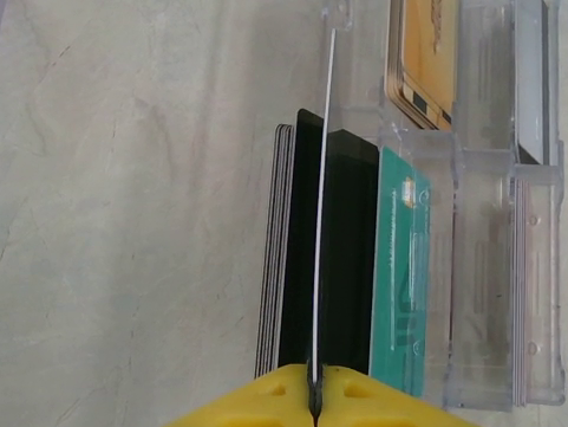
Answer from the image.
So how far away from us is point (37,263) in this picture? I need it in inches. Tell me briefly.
It's 11.4 inches away.

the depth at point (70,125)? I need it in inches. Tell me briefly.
That's 11.9 inches.

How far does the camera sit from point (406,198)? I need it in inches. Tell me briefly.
It's roughly 6.4 inches from the lens.

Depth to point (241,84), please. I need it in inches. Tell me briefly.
Approximately 10.8 inches.

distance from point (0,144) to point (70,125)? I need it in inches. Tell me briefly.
Somewhere around 2.1 inches.

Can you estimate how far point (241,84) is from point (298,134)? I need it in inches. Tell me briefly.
Straight line: 6.0 inches.

